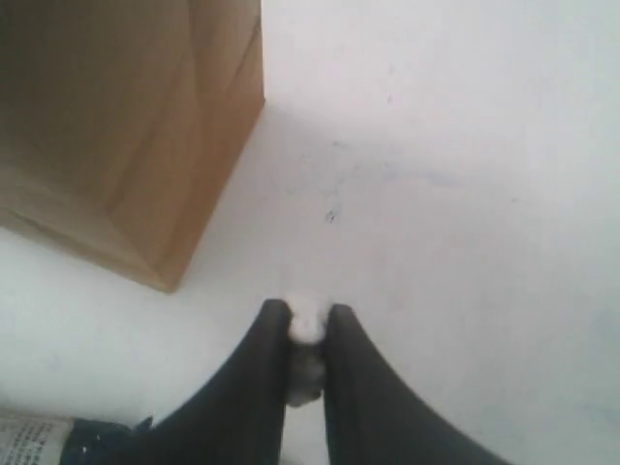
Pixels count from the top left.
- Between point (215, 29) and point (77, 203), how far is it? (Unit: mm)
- A straight line from point (77, 203) to point (215, 29) would be 94 mm long.
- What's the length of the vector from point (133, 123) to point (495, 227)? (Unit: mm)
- Measured point to point, point (133, 123) and point (495, 227) are 229 mm apart.
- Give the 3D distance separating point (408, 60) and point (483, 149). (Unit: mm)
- Straight-line distance, point (408, 60) to point (483, 149): 83 mm.
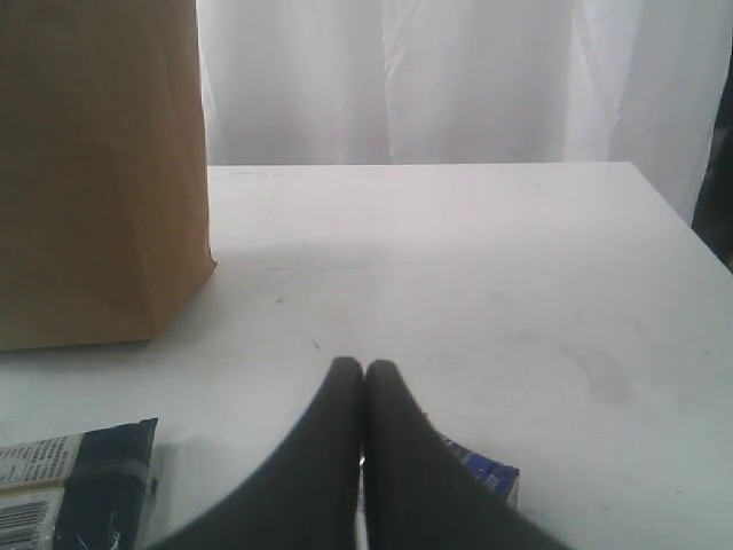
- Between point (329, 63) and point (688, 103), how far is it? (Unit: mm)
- A straight line from point (688, 103) to point (329, 63) would be 445 mm long.
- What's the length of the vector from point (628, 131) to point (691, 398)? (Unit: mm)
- Measured point to point, point (628, 131) and point (691, 398) are 461 mm apart.
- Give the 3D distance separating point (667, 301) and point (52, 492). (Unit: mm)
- Straight-line distance, point (667, 301) to point (52, 492): 425 mm.
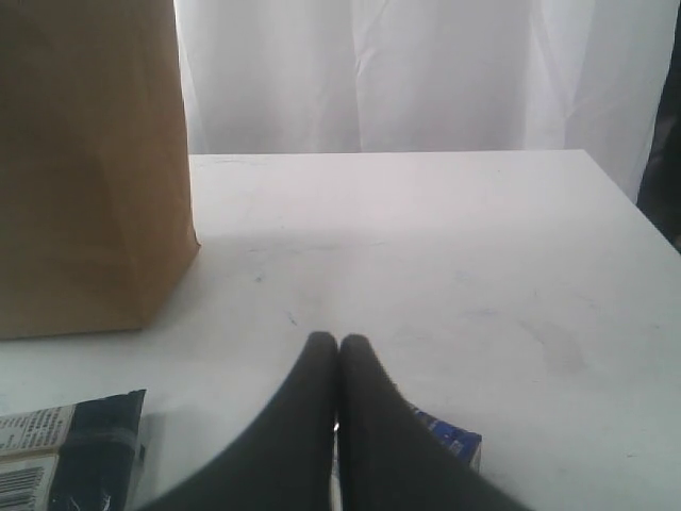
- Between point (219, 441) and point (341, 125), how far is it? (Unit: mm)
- A straight line from point (341, 125) to point (219, 441) would be 537 mm long.
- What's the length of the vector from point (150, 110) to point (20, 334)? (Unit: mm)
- Measured point to point, point (150, 110) and point (20, 334) are 202 mm apart.
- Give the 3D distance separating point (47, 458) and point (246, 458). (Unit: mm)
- Straight-line distance, point (47, 458) to point (246, 458): 285 mm.
